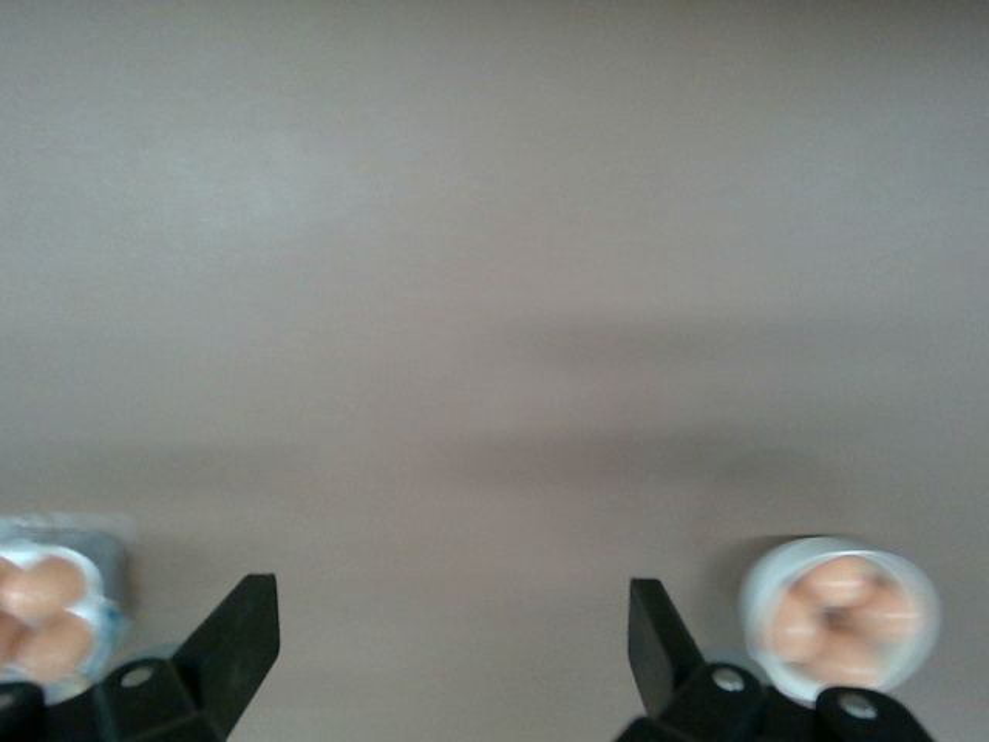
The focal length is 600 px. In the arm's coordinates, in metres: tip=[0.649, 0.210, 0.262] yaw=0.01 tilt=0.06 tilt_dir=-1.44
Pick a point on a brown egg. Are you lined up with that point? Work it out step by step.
Brown egg: at (50, 586)
Going straight down, the gripper lands at: (476, 394)
Offset right in the image ≈ -0.288 m
Offset up in the image ≈ -0.120 m
Image right, in the arm's axes = (cos(yaw), sin(yaw)) = (cos(0.01), sin(0.01)) = (1.000, 0.010)
Image up, in the arm's axes = (-sin(yaw), cos(yaw)) = (-0.010, 1.000)
Move = offset right · image right + offset up · image up = -0.288 · (1.000, 0.010) + (-0.120) · (-0.010, 1.000) = (-0.287, -0.123) m
Goal = tip + move = (0.649, 0.210) + (-0.287, -0.123) = (0.362, 0.087) m
Distance to move = √((-0.287)² + (-0.123)²) = 0.312 m
Lined up (within 0.02 m)? 0.312 ≥ 0.02, so no
